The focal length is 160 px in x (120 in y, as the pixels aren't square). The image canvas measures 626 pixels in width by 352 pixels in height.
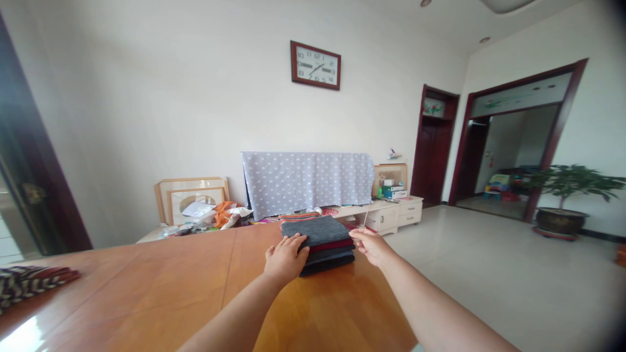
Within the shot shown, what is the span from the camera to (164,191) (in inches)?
53.00

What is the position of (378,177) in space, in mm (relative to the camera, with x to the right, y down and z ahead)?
(882, -56, 2157)

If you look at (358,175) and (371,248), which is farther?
(358,175)

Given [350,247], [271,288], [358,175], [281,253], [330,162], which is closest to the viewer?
[271,288]

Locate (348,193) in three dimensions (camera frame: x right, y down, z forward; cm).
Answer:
(37.8, 19.4, 172.3)

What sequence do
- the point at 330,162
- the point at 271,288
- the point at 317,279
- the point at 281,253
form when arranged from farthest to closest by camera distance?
the point at 330,162 → the point at 317,279 → the point at 281,253 → the point at 271,288

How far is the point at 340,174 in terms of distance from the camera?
160.4 cm

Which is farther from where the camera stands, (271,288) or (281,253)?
(281,253)

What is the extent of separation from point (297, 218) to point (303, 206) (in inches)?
32.71

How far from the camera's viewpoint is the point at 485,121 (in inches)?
112.00

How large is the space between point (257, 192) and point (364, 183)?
1162 mm

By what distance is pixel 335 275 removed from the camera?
0.44 metres

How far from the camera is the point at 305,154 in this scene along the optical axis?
140.6cm

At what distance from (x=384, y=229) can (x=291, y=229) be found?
5.589 ft

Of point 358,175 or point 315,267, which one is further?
point 358,175

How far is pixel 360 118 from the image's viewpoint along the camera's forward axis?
1.81 meters

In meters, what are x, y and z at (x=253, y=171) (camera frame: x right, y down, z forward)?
(-0.497, -0.102, 1.262)

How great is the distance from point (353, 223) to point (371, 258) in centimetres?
161.5

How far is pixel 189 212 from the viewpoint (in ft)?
4.34

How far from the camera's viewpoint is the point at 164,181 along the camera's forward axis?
1.31 meters

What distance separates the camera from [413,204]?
6.685ft

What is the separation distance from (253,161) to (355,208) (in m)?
1.22

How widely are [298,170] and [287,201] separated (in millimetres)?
398
